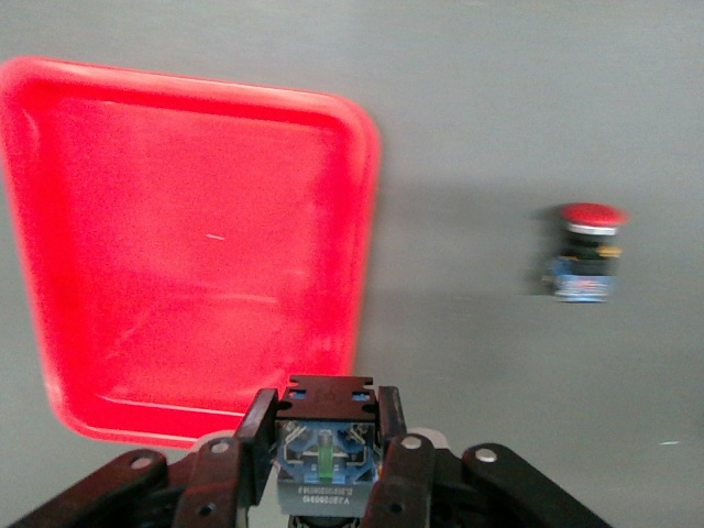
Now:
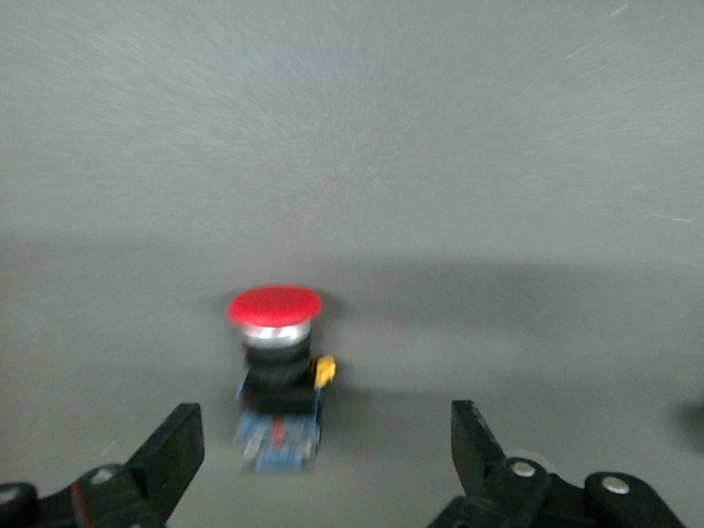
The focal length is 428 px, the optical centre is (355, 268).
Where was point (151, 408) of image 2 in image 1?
[485, 277]
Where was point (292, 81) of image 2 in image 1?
[608, 83]
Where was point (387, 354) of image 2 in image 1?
[630, 246]
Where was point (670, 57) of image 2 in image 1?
out of view
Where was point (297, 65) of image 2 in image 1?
[614, 73]
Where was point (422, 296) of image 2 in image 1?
[659, 211]
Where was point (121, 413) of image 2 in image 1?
[467, 280]
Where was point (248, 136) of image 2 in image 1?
[575, 117]
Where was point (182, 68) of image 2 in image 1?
[544, 76]
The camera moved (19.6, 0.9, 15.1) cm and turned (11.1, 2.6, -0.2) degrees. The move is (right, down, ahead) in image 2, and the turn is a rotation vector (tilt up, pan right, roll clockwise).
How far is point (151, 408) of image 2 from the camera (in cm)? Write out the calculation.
Same point in image 1: (485, 277)
Lens distortion: small
Without the rotation = (485, 277) rotated by (-11.1, -2.6, 0.2) degrees = (467, 361)
Parallax in x = 467 - 151 = 316 px
Pixels from centre = 467 - 355 = 112 px
Depth = (focal length * move right - pixels from centre * move ahead) / parallax = (428 * 19.6 - 112 * 15.1) / 316 = (8388.8 - 1691.2) / 316 = 6697.6 / 316 = 21.2 cm
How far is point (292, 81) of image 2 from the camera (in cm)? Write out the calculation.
Same point in image 1: (608, 83)
Lens distortion: small
Without the rotation = (608, 83) rotated by (-11.1, -2.6, 0.2) degrees = (569, 179)
Parallax in x = 569 - 292 = 277 px
Pixels from centre = 569 - 355 = 214 px
Depth = (focal length * move right - pixels from centre * move ahead) / parallax = (428 * 19.6 - 214 * 15.1) / 277 = (8388.8 - 3231.4) / 277 = 5157.4 / 277 = 18.6 cm
